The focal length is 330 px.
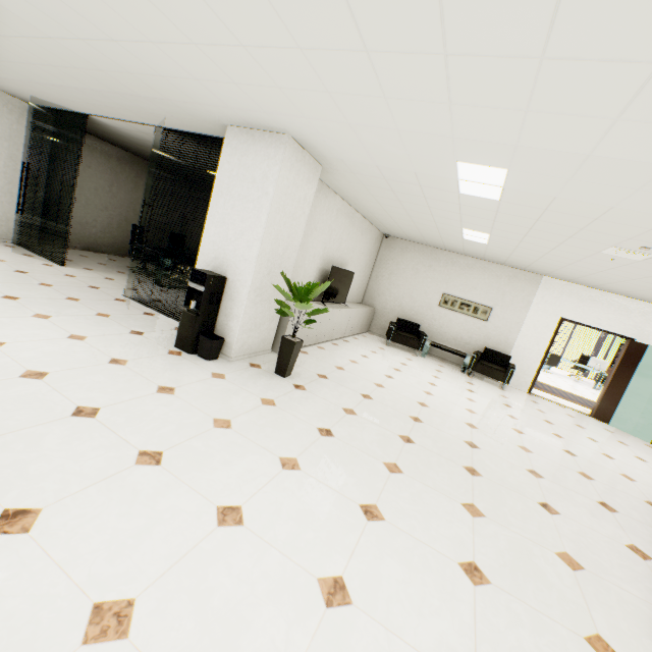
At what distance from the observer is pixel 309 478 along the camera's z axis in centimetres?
263

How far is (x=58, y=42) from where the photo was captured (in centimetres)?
337

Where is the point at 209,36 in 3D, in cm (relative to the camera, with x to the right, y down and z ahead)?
(-87, -216, 243)

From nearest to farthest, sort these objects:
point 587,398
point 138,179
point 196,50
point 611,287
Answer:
point 196,50
point 611,287
point 138,179
point 587,398

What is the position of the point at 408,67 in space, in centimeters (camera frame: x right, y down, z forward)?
(53, -166, 209)

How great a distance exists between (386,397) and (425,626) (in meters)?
3.32

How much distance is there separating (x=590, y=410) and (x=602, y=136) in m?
9.41

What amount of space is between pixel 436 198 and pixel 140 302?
17.5ft

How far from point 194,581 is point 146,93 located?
509 cm

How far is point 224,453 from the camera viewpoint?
2.61 metres

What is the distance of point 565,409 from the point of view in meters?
8.14

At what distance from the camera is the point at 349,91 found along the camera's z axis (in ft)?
8.46

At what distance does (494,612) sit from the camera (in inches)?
76.9

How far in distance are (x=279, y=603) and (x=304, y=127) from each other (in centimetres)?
409

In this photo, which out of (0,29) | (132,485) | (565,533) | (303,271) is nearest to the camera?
(132,485)

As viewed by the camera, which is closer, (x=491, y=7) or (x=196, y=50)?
(x=491, y=7)

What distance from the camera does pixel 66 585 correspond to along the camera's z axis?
1.44 meters

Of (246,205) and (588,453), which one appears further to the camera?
(588,453)

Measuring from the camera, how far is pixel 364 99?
263 cm

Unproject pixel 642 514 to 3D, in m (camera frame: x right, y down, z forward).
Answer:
(3.67, 2.19, 3.78)

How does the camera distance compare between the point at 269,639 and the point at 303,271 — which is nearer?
the point at 269,639

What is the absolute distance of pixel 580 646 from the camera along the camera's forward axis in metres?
1.91

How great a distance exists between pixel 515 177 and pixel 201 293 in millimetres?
3821
